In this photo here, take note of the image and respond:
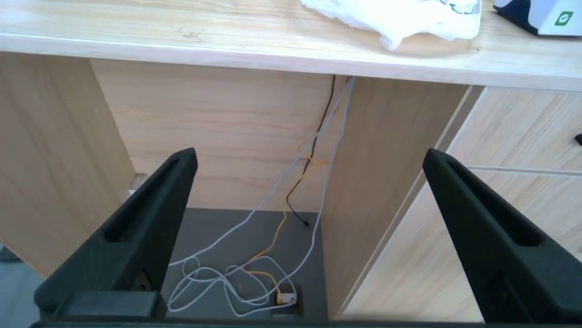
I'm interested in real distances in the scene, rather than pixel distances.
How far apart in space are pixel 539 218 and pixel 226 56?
1.828 ft

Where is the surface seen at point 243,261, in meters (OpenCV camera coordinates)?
(-0.183, 0.351, 1.149)

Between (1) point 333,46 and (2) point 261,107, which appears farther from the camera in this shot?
(2) point 261,107

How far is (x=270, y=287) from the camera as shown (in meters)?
1.10

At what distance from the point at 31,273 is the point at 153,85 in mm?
850

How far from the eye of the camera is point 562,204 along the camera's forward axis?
1.579ft

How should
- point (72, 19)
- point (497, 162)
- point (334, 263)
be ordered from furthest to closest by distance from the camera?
point (334, 263) > point (497, 162) > point (72, 19)

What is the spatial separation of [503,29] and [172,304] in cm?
114.9

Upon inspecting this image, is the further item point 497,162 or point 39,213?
point 39,213

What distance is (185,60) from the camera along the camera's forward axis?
298mm

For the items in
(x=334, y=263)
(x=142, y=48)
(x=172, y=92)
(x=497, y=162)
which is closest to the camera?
(x=142, y=48)

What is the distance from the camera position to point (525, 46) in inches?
14.89

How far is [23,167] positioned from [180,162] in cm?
72.1

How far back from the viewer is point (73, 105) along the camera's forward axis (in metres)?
0.78

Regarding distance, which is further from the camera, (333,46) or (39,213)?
(39,213)

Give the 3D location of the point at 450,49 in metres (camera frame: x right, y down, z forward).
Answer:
(0.182, -0.135, 0.347)

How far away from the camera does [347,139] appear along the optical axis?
88.5cm

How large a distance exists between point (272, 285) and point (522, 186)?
86.6 centimetres

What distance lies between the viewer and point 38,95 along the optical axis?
66.6cm

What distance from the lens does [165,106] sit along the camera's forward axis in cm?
92.8

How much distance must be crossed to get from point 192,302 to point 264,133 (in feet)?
2.07

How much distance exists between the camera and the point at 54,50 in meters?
0.29

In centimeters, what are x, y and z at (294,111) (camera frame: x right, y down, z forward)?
(0.8, -17.4, 93.5)
